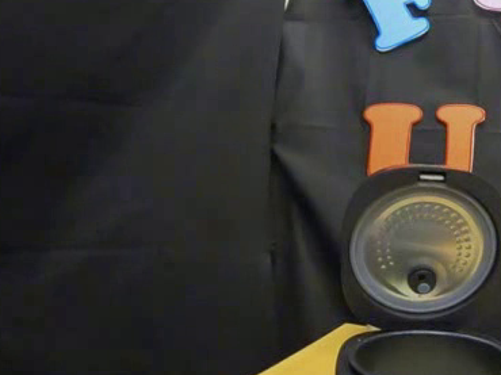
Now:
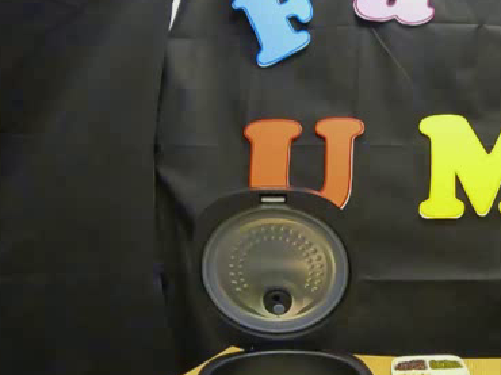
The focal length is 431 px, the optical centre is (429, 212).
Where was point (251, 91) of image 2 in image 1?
[369, 74]
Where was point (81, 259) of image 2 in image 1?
[189, 234]
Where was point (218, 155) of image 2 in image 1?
[336, 135]
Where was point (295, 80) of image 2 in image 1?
[415, 66]
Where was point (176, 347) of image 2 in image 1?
[278, 327]
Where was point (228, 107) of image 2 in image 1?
[346, 89]
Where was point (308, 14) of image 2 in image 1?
[425, 1]
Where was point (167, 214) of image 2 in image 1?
[281, 193]
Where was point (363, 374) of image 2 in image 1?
out of view
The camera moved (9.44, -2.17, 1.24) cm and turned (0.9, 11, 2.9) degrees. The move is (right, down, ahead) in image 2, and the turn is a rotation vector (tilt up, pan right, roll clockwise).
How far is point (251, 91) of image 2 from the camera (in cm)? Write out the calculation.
Same point in image 1: (369, 74)
Lens distortion: too large to triangulate
Depth ≈ 106.8 cm
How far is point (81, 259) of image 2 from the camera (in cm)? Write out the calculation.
Same point in image 1: (189, 234)
Lens distortion: too large to triangulate
Depth ≈ 77.3 cm
